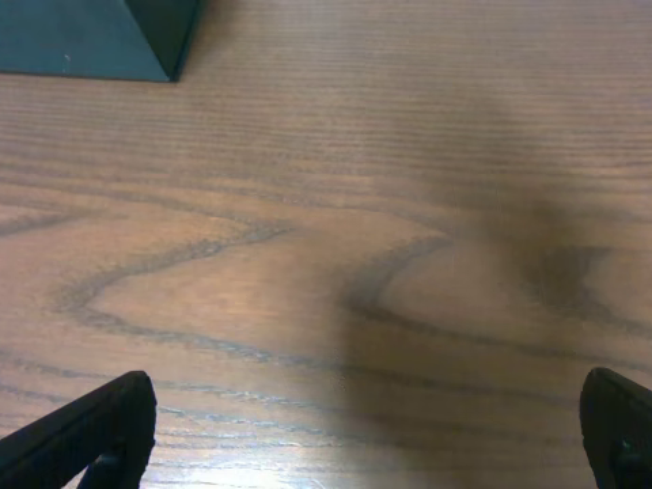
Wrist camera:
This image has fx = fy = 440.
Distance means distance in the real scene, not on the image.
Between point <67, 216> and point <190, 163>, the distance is 6.8 cm.
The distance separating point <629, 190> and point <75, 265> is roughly 28.4 cm.
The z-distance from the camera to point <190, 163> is 24.5 cm.
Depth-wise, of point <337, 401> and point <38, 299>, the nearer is point <337, 401>.
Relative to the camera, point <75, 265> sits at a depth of 22.9 cm.
